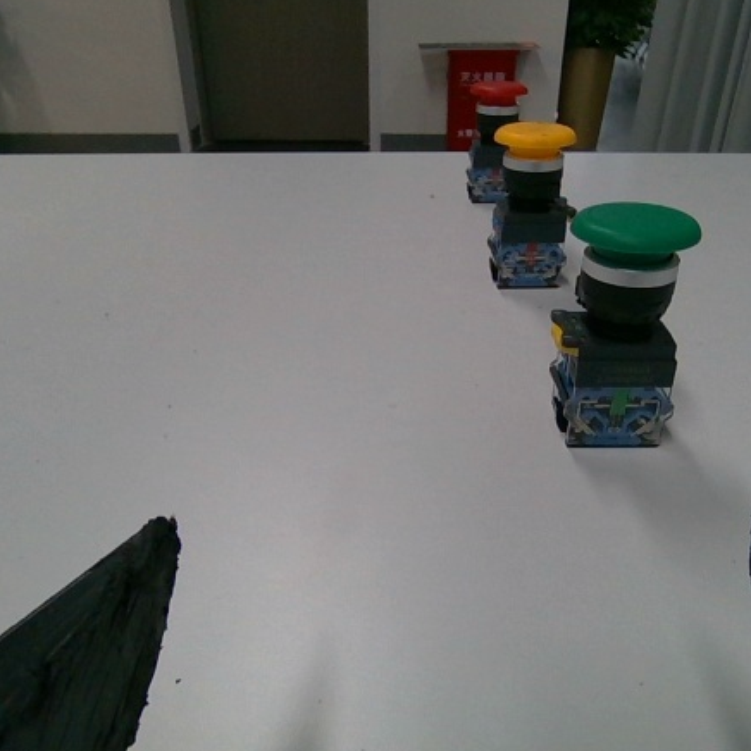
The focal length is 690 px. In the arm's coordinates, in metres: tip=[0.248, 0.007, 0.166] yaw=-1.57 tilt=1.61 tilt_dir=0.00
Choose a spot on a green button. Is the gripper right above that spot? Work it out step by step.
Green button: pixel (620, 326)
Spot straight below the gripper: below the picture
Error right in the picture ~ 0.063 m
Error up in the picture ~ 0.124 m
Picture right, in the arm's axes = (cos(yaw), sin(yaw)) = (cos(-1.57), sin(-1.57)) = (0.001, -1.000)
Picture up, in the arm's axes = (-sin(yaw), cos(yaw)) = (1.000, 0.001)
Move = error right * picture right + error up * picture up = 0.063 * (0.001, -1.000) + 0.124 * (1.000, 0.001) = (0.124, -0.063) m
Target = tip + move = (0.248, 0.007) + (0.124, -0.063) = (0.372, -0.056) m
Length of the move = sqrt(0.124**2 + (-0.063)**2) = 0.139 m
Lined up (within 0.02 m)? 0.139 >= 0.02, so no
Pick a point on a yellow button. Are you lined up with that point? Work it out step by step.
Yellow button: pixel (533, 205)
Spot straight below the gripper: below the picture
Error right in the picture ~ 0.058 m
Error up in the picture ~ 0.260 m
Picture right, in the arm's axes = (cos(yaw), sin(yaw)) = (cos(-1.57), sin(-1.57)) = (0.001, -1.000)
Picture up, in the arm's axes = (-sin(yaw), cos(yaw)) = (1.000, 0.001)
Move = error right * picture right + error up * picture up = 0.058 * (0.001, -1.000) + 0.260 * (1.000, 0.001) = (0.260, -0.058) m
Target = tip + move = (0.248, 0.007) + (0.260, -0.058) = (0.508, -0.051) m
Length of the move = sqrt(0.260**2 + (-0.058)**2) = 0.266 m
Lined up (within 0.02 m)? 0.266 >= 0.02, so no
